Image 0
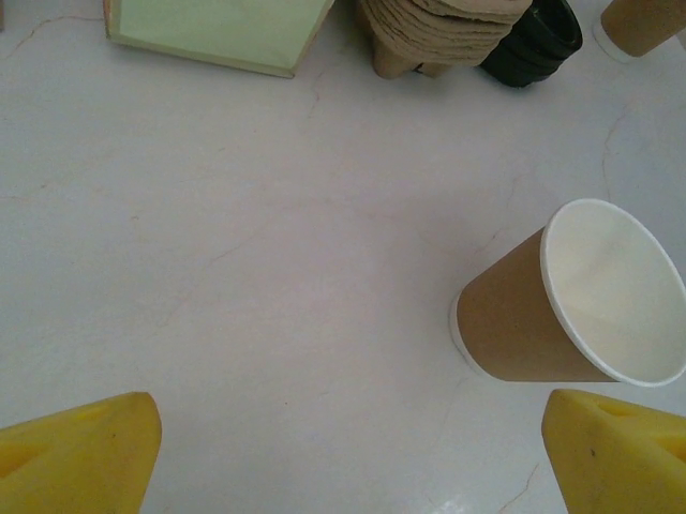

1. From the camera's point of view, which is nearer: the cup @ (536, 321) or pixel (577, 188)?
The cup @ (536, 321).
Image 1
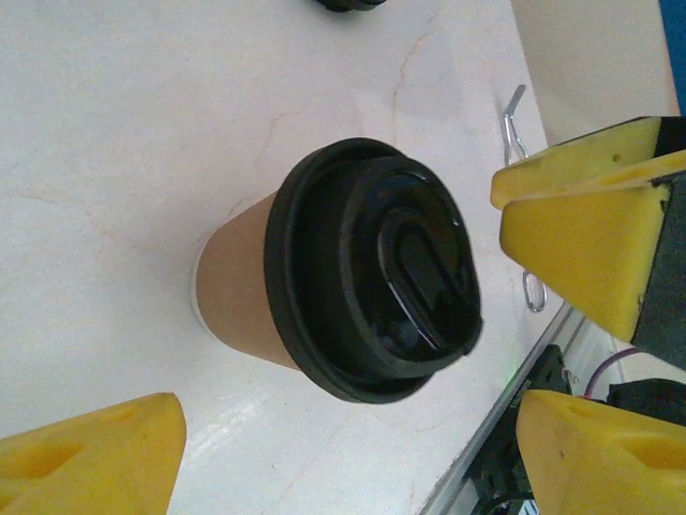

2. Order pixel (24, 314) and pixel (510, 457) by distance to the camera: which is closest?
Pixel (24, 314).
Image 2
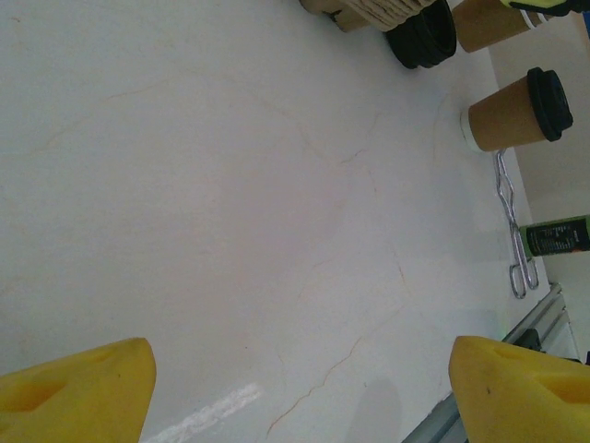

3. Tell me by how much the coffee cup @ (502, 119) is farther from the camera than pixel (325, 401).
About 20.3 cm.
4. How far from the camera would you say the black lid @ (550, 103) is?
About 39.2 cm.
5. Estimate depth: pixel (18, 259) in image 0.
About 18.6 cm.
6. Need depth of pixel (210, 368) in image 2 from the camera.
About 18.2 cm.
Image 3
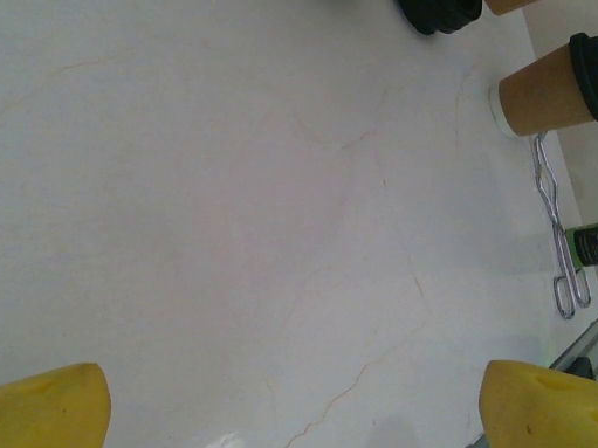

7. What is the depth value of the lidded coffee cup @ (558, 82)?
About 43.2 cm.
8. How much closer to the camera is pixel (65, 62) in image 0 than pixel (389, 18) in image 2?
4.7 cm.
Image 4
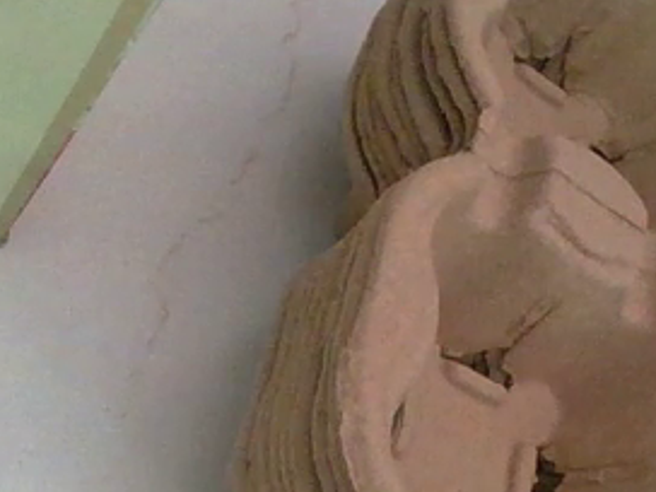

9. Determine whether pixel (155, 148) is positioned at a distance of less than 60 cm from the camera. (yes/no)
Yes.
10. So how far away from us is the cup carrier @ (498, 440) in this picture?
About 23.5 cm.
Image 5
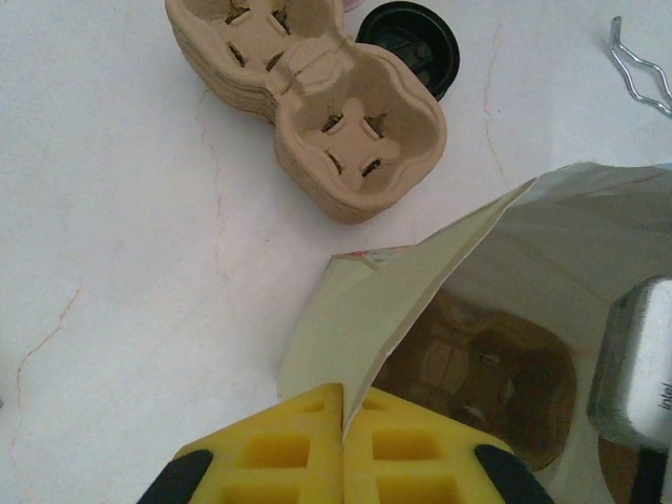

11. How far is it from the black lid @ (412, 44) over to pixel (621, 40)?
About 25.3 cm.
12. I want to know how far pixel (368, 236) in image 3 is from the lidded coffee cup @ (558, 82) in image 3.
About 28.0 cm.
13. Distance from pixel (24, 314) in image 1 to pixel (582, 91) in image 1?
About 61.4 cm.
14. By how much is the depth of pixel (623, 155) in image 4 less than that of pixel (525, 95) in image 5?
11.4 cm.
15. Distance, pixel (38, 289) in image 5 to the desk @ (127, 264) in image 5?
About 6.5 cm.
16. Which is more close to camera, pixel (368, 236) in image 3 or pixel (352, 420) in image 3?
Pixel (352, 420) in image 3.
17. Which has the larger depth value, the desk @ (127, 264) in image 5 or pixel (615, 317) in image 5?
The desk @ (127, 264) in image 5.
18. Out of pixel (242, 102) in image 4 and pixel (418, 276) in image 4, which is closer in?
Pixel (418, 276) in image 4.
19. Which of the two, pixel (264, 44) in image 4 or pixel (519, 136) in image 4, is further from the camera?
Pixel (264, 44) in image 4.
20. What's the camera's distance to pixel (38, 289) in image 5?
About 30.5 cm.
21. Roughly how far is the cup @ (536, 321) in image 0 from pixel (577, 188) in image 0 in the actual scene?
About 21.8 cm.
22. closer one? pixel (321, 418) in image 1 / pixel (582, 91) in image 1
Pixel (321, 418) in image 1.
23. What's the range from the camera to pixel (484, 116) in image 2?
About 45.1 cm.
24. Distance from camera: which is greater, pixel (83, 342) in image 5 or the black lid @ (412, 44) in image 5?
The black lid @ (412, 44) in image 5.
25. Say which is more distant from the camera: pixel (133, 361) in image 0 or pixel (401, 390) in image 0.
Pixel (401, 390) in image 0.
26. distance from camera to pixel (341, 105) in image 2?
About 30.1 cm.
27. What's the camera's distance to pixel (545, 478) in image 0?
About 24.1 cm.
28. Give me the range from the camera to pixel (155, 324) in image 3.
About 18.6 cm.
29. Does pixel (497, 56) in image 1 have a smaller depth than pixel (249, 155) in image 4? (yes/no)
No.
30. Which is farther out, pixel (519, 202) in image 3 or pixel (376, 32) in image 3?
Pixel (519, 202) in image 3.
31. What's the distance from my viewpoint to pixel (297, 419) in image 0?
About 20.4 cm.
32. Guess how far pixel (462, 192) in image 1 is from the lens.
About 36.4 cm.
